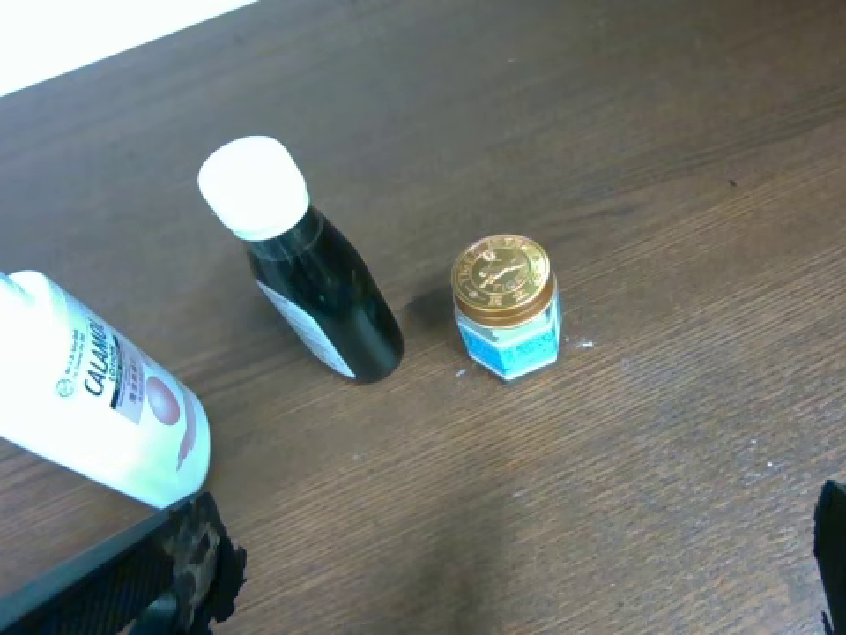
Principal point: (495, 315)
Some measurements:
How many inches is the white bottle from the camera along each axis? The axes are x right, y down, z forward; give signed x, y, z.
(-5.3, 0.8, 6.7)
